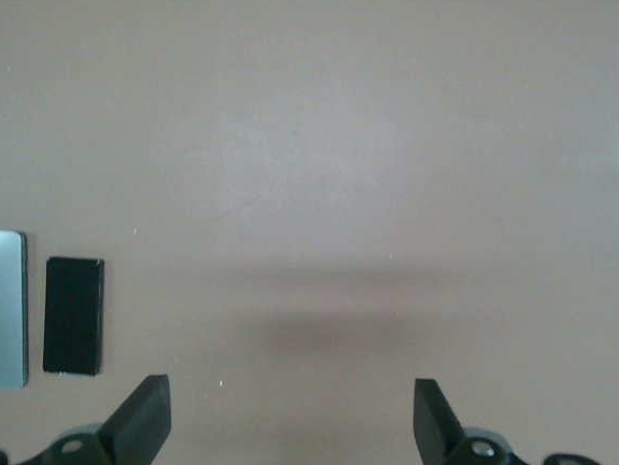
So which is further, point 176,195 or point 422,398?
Point 176,195 is the more distant one.
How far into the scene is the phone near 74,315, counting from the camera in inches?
It's 22.1 inches away.
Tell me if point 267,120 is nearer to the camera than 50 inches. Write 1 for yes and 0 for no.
1
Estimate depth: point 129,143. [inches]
Looks like 21.7 inches.
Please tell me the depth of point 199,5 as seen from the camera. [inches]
21.1 inches or so.
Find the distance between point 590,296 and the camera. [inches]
It's about 21.7 inches away.
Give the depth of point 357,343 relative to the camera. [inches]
22.1 inches from the camera.
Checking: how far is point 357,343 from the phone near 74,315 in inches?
It's about 15.0 inches.
